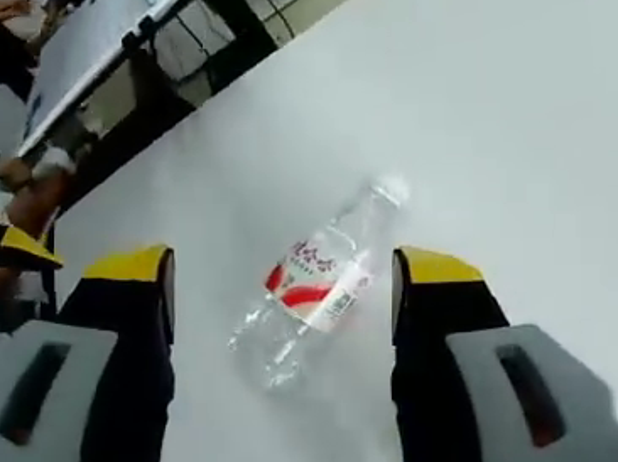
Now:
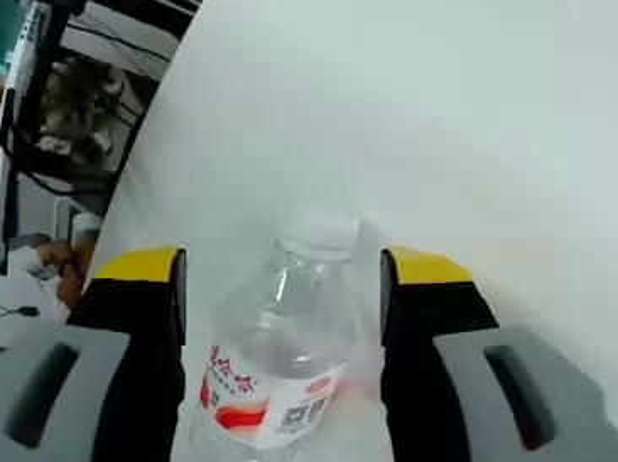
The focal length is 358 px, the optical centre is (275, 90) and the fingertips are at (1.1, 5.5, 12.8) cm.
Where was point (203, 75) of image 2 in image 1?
[282, 89]
